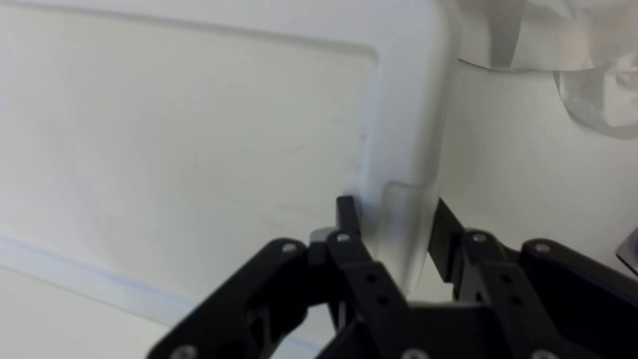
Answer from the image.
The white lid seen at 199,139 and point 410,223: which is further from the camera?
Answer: The white lid seen at 199,139, it's more distant.
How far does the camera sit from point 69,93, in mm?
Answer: It's about 222mm away.
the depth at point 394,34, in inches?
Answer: I'd estimate 5.9in.
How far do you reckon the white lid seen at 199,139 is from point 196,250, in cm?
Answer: Approximately 7.3cm.
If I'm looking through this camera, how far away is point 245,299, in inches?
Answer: Depth: 3.7in.
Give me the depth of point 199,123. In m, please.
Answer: 0.200m.
